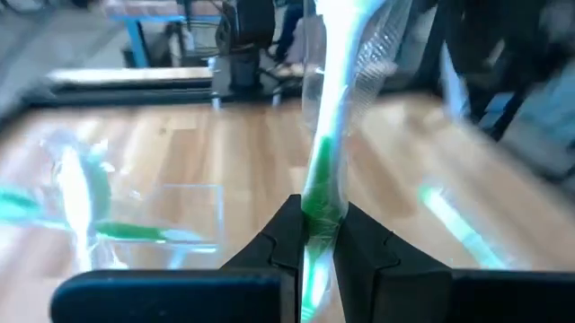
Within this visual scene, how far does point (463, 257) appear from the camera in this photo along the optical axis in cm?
28.9

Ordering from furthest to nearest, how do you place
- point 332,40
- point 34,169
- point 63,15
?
point 63,15, point 34,169, point 332,40

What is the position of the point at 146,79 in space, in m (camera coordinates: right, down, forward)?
(-0.290, -0.173, 0.588)

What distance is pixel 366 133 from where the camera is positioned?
0.469 m

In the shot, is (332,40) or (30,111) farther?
(30,111)

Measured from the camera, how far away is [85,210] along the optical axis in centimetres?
12.3

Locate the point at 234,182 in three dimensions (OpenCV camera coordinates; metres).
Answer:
(-0.071, 0.023, 0.376)

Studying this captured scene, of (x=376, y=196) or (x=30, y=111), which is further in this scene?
(x=30, y=111)

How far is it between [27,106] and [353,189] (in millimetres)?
571

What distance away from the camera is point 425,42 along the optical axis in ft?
1.825

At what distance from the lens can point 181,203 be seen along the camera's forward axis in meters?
0.347

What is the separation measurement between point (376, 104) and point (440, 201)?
255mm

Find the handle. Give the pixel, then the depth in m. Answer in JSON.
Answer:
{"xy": [320, 200], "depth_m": 0.090}

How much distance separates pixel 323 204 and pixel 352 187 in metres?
0.289

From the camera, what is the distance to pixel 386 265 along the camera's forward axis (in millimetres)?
60

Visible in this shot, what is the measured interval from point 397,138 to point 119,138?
437mm

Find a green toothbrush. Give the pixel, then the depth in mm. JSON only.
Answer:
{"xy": [328, 135], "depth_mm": 87}

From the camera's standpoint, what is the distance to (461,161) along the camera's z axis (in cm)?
41.3

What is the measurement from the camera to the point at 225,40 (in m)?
0.466
